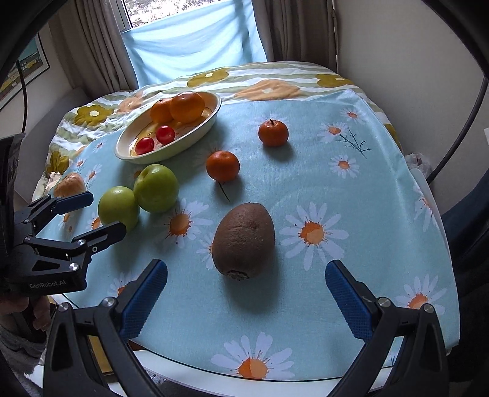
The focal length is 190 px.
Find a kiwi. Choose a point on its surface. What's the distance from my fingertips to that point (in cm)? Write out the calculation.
Where the fingertips would meet: at (246, 260), depth ≈ 12.9 cm
Kiwi: at (243, 240), depth ≈ 13.2 cm
Ahead = object depth − fingertip depth = 13.2 − 12.9 = 0.3 cm
Right of the fingertips ≈ -0.2 cm
Down from the fingertips ≈ -1.4 cm
Total distance = √(ahead² + right² + down²) = √(0.3² + (-0.2)² + (-1.4)²) = 1.4 cm
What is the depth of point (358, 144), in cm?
21.7
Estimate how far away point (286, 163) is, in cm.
21.4
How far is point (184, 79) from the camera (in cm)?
94.4
